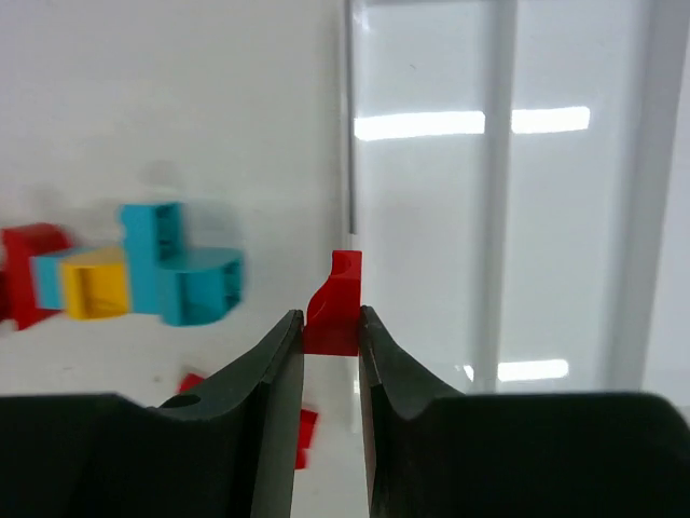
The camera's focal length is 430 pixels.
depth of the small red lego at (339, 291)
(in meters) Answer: Around 0.146 m
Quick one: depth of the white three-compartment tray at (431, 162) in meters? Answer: Around 0.249 m
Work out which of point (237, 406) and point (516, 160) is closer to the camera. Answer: Point (237, 406)
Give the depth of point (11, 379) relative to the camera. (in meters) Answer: Around 0.321 m
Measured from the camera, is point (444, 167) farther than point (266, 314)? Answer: No
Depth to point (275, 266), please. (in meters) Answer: Around 0.279 m
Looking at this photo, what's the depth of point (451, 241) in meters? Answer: Around 0.257 m
